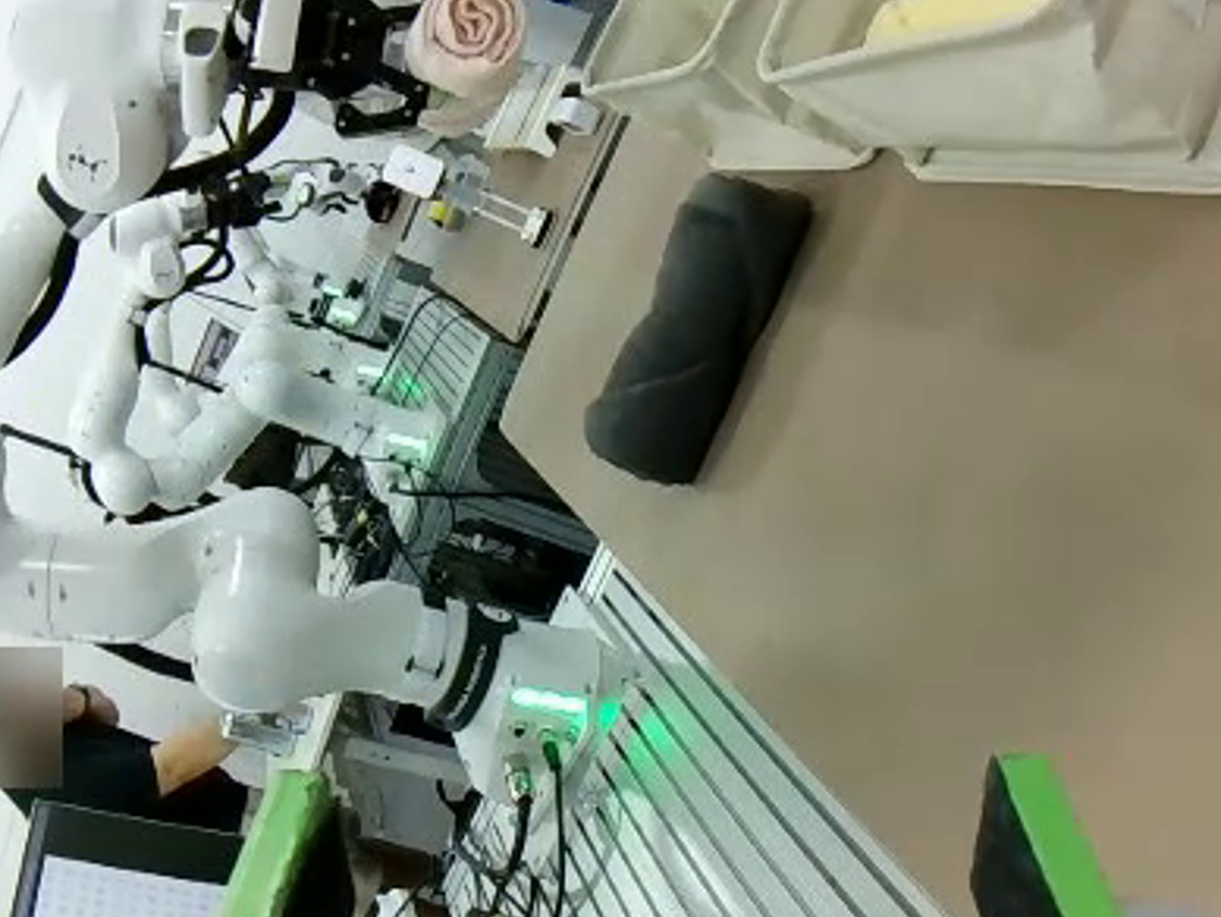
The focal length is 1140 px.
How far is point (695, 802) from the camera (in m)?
0.911
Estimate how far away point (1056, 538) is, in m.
0.464
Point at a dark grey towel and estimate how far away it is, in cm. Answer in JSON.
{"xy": [739, 233], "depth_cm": 71.8}
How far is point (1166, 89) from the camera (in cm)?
39.5
